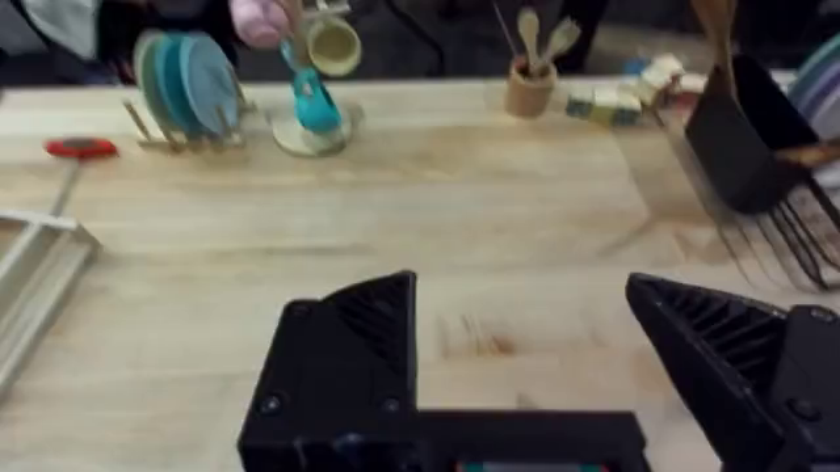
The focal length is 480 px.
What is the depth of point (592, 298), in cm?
50.6
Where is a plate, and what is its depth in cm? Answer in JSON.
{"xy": [205, 66], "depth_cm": 57.0}
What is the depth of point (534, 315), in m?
0.494
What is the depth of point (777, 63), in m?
2.041
